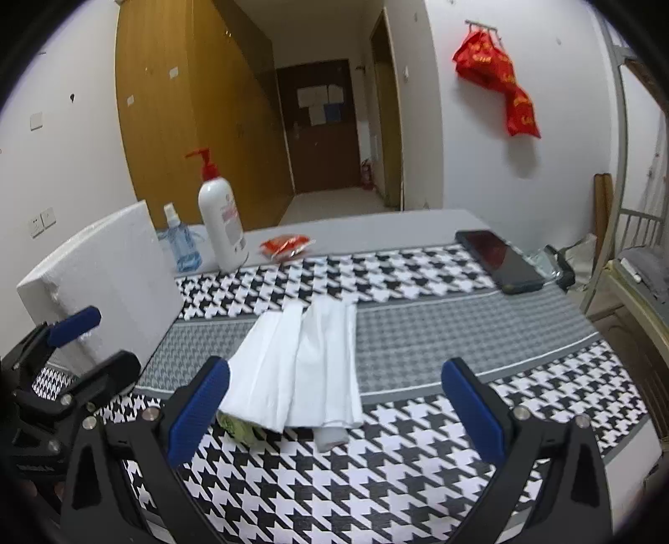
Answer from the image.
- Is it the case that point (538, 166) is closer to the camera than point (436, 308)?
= No
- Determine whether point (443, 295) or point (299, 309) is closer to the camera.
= point (299, 309)
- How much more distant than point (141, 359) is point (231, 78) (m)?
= 1.184
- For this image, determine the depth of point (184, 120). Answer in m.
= 1.024
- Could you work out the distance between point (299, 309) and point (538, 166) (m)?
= 1.646
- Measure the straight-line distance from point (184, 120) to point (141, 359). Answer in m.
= 1.420
